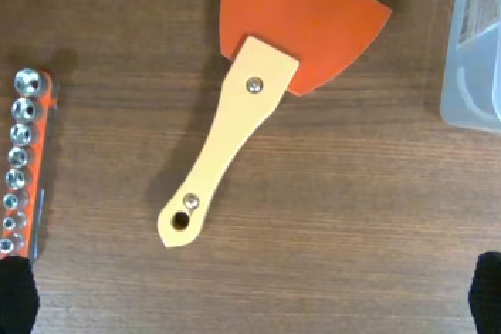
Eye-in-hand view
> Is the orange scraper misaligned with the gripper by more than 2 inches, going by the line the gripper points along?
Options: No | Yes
No
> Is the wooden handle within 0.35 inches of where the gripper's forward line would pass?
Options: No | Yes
No
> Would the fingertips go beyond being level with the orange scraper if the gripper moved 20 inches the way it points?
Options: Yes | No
Yes
